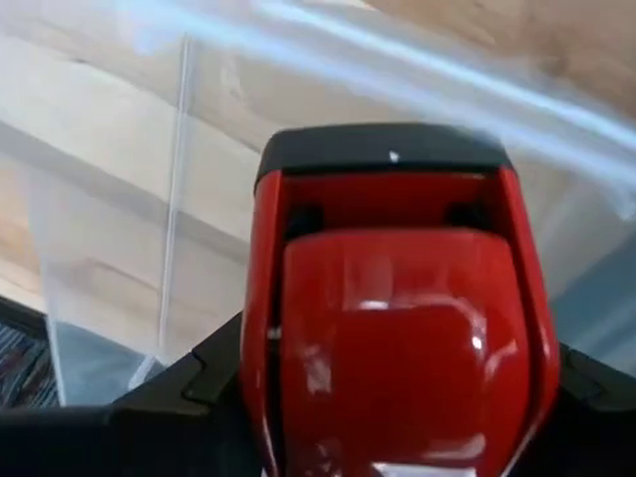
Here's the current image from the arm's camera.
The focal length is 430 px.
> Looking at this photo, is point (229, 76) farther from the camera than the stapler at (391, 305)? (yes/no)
Yes.
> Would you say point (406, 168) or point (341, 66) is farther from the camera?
Point (341, 66).
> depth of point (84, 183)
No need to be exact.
Roughly 7 inches.
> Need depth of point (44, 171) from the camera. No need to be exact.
Roughly 7 inches.
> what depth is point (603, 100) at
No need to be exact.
Roughly 5 inches.
